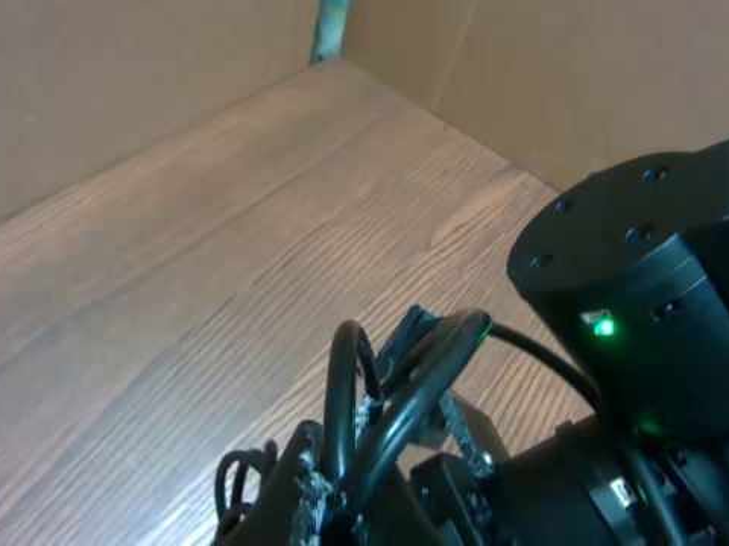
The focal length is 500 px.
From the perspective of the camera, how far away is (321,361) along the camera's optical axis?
0.54 metres

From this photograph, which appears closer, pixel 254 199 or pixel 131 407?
pixel 131 407

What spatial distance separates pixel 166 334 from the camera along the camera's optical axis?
0.51 m

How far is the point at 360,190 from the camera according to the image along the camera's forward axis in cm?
70.7

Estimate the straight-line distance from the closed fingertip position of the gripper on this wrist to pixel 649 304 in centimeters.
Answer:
7.9

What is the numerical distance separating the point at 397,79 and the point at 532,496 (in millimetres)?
813

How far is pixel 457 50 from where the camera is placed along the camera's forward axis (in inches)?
30.16

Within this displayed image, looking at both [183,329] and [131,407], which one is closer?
[131,407]

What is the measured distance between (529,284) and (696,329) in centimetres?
3.9

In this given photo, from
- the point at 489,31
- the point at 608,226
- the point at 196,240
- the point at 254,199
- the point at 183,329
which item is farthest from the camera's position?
the point at 489,31

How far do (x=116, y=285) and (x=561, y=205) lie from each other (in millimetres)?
508

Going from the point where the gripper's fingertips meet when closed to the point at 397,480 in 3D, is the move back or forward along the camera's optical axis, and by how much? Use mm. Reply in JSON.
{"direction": "back", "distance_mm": 24}

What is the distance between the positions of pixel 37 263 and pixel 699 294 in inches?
23.80

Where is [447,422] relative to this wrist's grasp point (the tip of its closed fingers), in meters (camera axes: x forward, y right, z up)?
(0.118, 0.040, -0.031)

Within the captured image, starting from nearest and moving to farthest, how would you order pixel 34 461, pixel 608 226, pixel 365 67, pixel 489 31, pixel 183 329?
pixel 608 226, pixel 34 461, pixel 183 329, pixel 489 31, pixel 365 67

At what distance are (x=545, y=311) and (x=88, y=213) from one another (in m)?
0.59

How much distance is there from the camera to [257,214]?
2.095ft

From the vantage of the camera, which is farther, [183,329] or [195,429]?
[183,329]

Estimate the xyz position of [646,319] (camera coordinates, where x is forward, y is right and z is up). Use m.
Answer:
(0.120, 0.068, -0.011)

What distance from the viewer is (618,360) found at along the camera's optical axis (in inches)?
5.14

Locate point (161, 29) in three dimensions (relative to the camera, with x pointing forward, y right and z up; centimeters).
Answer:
(57.8, -24.2, 29.1)

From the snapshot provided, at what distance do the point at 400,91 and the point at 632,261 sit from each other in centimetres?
82.2

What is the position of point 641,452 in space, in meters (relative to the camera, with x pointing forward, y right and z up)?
(0.152, 0.085, -0.055)

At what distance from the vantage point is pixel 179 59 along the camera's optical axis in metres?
0.63

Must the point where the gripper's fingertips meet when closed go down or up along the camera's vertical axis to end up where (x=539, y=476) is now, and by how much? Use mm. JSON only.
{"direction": "down", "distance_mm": 35}

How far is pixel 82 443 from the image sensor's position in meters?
0.43

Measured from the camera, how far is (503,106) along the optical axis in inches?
30.45
